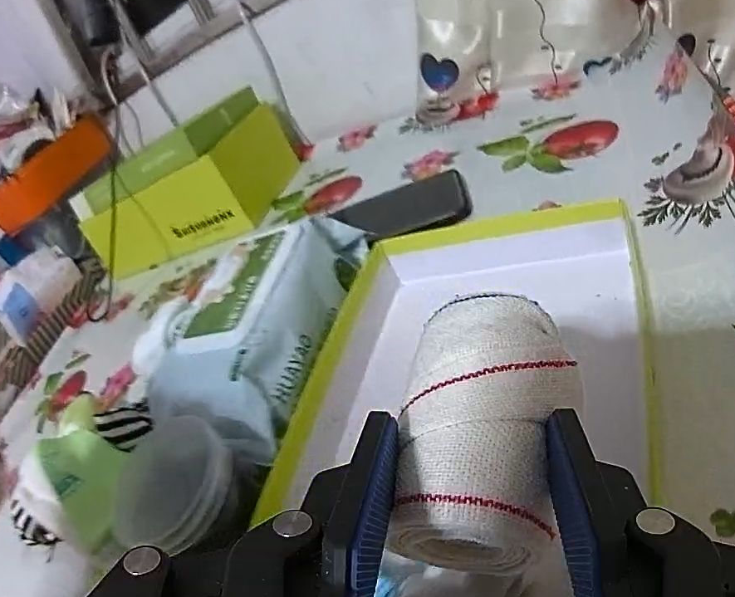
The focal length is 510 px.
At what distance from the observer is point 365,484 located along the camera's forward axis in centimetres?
9.2

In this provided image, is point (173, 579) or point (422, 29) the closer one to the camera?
point (173, 579)

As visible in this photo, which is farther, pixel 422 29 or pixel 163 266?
pixel 163 266

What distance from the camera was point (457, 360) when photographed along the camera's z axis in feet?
0.412

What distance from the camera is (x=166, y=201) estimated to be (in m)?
0.534

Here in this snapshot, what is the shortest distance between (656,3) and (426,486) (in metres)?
0.491

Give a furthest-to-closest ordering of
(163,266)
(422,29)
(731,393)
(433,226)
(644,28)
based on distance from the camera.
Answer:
(163,266) → (422,29) → (644,28) → (433,226) → (731,393)

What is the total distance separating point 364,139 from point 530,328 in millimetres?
511

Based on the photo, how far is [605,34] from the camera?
0.421 meters

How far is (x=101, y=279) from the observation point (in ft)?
2.217

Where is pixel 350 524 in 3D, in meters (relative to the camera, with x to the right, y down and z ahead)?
(-0.004, 0.038, 0.081)

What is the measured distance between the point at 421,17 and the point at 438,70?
0.061 metres

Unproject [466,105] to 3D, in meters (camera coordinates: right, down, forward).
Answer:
(0.105, -0.217, 0.537)

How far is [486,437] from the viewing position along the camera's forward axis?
0.109 meters

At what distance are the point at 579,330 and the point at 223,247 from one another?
0.409 meters

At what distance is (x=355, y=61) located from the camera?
0.559 metres

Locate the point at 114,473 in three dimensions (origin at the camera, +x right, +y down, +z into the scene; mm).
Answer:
(-161, 105, 276)

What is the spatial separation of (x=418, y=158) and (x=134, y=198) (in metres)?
0.327

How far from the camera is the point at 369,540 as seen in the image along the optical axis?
0.084 metres

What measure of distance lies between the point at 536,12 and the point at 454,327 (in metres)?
0.421

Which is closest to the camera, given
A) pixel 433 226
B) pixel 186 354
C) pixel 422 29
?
pixel 186 354

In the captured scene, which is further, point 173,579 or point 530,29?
point 530,29

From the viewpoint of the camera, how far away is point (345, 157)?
1.902 feet
